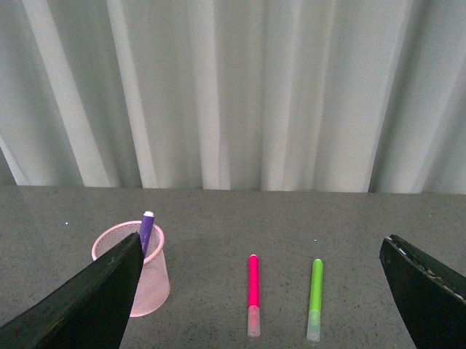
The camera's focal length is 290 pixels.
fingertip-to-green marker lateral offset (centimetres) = 9.1 to the right
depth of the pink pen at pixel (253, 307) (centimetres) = 38.7
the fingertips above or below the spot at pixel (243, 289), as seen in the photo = above
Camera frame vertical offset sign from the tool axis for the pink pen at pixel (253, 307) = down
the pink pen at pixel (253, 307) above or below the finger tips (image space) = below
